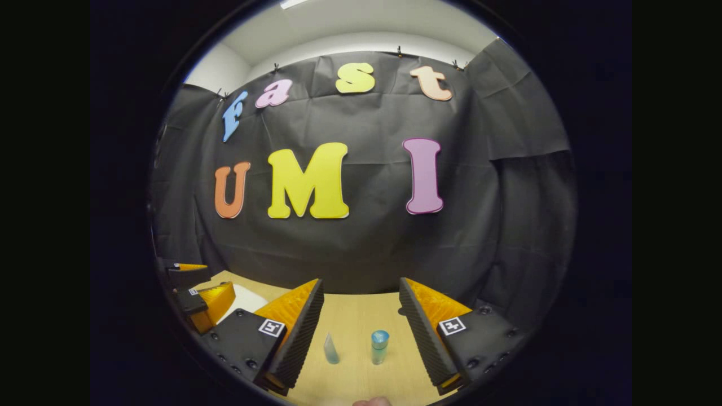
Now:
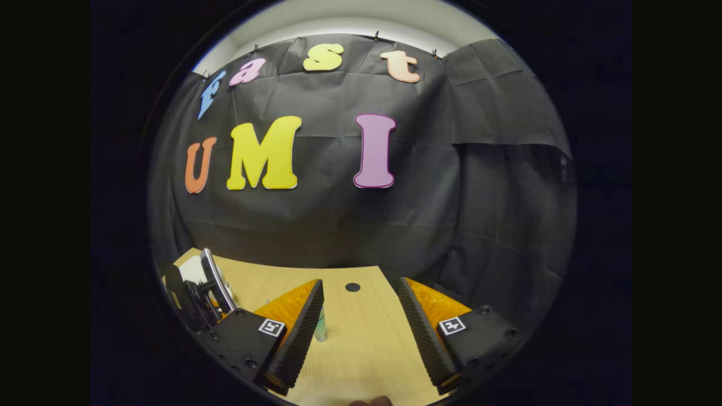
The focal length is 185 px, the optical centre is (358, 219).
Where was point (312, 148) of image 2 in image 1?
[361, 175]
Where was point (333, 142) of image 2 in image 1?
[382, 169]
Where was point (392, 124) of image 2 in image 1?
[437, 147]
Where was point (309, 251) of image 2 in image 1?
[362, 278]
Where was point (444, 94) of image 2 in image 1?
[475, 109]
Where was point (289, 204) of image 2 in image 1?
[340, 233]
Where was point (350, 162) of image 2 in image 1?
[402, 189]
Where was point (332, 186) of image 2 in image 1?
[386, 214]
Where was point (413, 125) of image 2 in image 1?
[455, 146]
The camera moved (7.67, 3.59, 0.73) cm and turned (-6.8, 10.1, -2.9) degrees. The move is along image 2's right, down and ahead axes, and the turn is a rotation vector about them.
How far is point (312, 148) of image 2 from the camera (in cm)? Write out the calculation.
Match in image 1: (361, 175)
Lens distortion: too large to triangulate
Depth ~ 64.3 cm
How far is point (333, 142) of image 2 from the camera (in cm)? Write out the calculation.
Match in image 1: (382, 169)
Lens distortion: too large to triangulate
Depth ~ 64.8 cm
